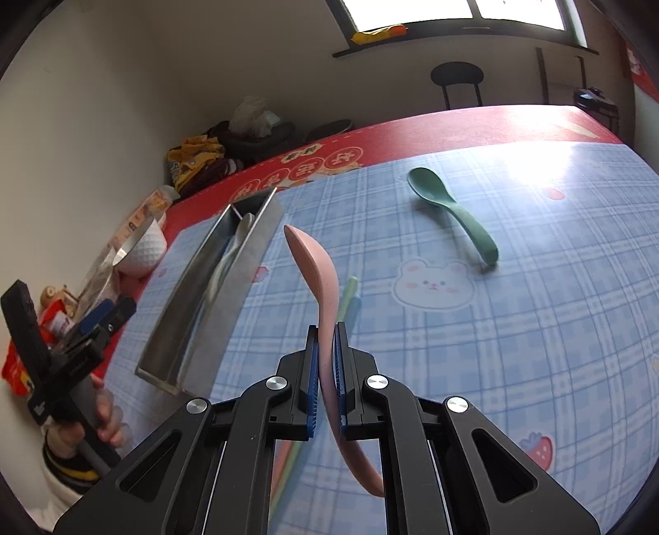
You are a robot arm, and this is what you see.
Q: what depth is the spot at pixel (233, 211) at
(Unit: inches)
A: 14.6 in
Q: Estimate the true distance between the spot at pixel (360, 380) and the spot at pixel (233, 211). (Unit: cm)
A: 35.5 cm
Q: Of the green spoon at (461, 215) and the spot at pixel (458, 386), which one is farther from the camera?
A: the green spoon at (461, 215)
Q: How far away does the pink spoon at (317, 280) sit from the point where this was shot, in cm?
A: 11.8 cm
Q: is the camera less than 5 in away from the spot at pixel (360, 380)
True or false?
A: true
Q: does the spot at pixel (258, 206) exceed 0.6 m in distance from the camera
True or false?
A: false
